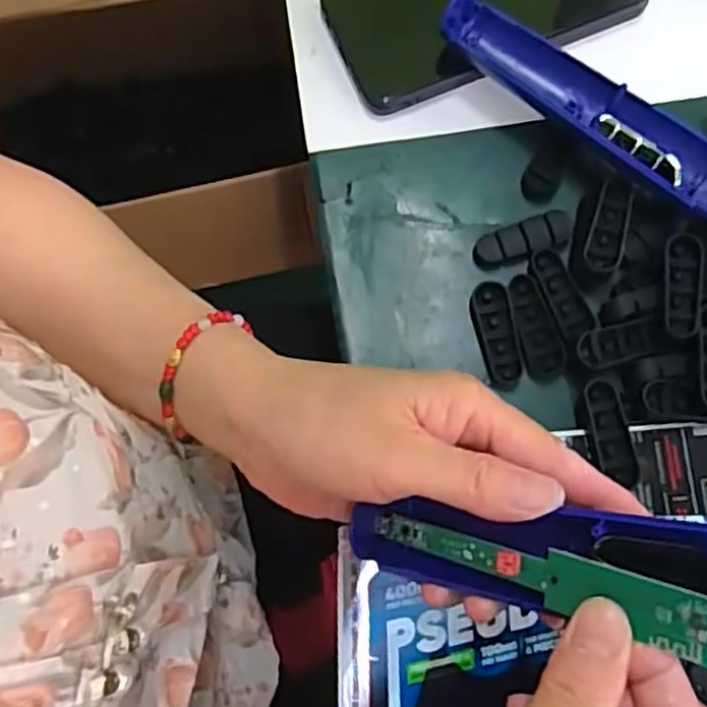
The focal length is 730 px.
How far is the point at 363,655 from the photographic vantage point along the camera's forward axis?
0.303 meters

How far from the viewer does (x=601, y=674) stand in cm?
21.3

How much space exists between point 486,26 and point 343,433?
0.226 meters

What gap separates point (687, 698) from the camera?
8.18 inches

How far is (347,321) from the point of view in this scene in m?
0.345

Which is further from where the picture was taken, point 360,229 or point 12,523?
point 360,229

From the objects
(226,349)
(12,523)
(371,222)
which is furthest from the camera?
(371,222)

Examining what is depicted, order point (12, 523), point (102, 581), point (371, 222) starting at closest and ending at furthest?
1. point (12, 523)
2. point (102, 581)
3. point (371, 222)

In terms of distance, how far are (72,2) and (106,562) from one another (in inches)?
35.76

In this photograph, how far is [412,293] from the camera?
1.146ft

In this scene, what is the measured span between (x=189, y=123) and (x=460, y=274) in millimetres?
893

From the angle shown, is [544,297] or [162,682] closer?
[162,682]

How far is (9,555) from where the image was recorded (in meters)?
0.217

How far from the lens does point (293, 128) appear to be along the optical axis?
112.8 centimetres

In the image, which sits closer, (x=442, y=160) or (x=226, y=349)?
(x=226, y=349)

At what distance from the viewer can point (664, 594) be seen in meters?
0.212

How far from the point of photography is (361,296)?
1.144ft

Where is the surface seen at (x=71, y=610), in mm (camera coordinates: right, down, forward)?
(-85, 77, 229)

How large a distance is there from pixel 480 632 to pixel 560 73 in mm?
261

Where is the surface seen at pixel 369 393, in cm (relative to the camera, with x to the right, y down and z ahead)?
(0.6, 1.3, 25.4)

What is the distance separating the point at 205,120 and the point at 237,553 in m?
0.870

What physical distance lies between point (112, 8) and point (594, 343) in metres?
0.868

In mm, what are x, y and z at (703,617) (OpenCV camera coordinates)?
(99, 74, 204)
